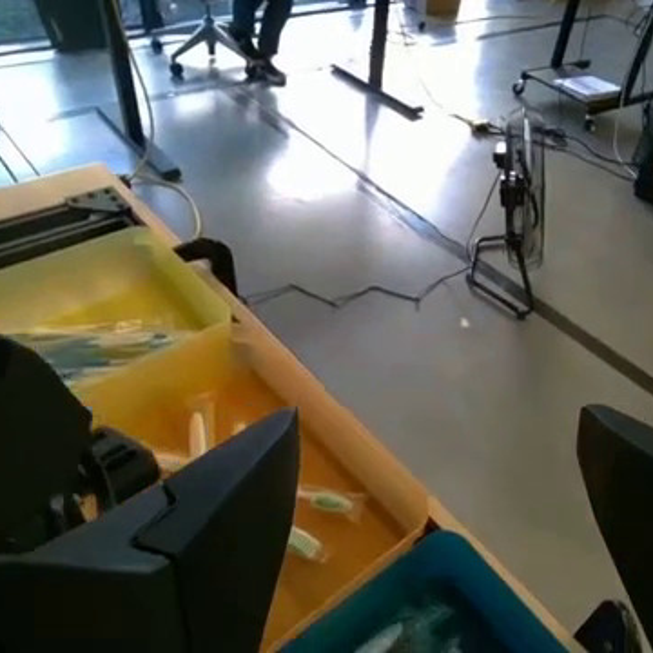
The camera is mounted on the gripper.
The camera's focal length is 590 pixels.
**Question:** In this wrist-cam shot, should you move up or down to point straight at the small blue bin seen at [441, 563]?
**Answer:** Down

